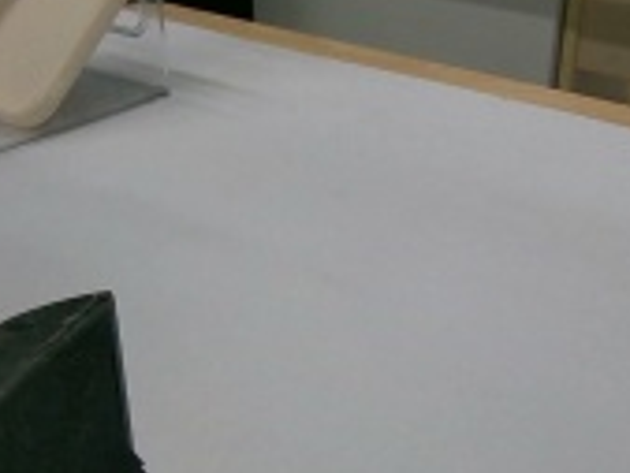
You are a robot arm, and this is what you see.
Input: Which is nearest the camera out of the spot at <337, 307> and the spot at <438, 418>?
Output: That's the spot at <438, 418>.
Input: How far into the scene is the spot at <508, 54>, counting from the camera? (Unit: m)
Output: 1.553 m or so.
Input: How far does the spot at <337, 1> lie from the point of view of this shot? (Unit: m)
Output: Depth: 1.767 m.
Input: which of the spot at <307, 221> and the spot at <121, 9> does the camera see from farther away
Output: My answer is the spot at <121, 9>.
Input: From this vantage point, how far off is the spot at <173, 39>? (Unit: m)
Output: Looks like 0.572 m.
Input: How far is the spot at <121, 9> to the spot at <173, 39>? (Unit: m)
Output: I get 0.123 m.
